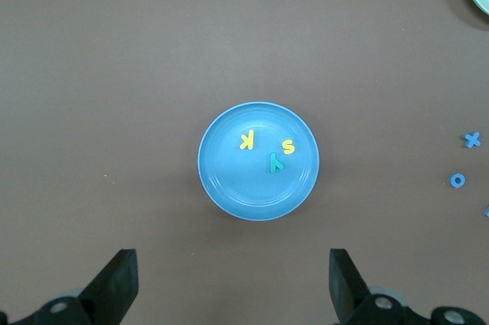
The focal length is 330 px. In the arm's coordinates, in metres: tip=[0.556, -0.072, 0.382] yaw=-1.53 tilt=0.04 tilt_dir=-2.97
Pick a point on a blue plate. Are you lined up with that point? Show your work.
Blue plate: pixel (258, 155)
Going straight down, the gripper lands at: (248, 142)
Offset right in the picture ≈ 0.018 m
Offset up in the picture ≈ -0.022 m
Picture right, in the arm's axes = (cos(yaw), sin(yaw)) = (cos(-1.53), sin(-1.53)) = (0.041, -0.999)
Picture up, in the arm's axes = (-sin(yaw), cos(yaw)) = (0.999, 0.041)
Move = offset right × picture right + offset up × picture up = 0.018 × (0.041, -0.999) + (-0.022) × (0.999, 0.041) = (-0.021, -0.019) m
New position = tip + move = (0.556, -0.072) + (-0.021, -0.019) = (0.535, -0.091) m
Distance to move = √((-0.021)² + (-0.019)²) = 0.028 m
Lined up (within 0.02 m)? 0.028 ≥ 0.02, so no
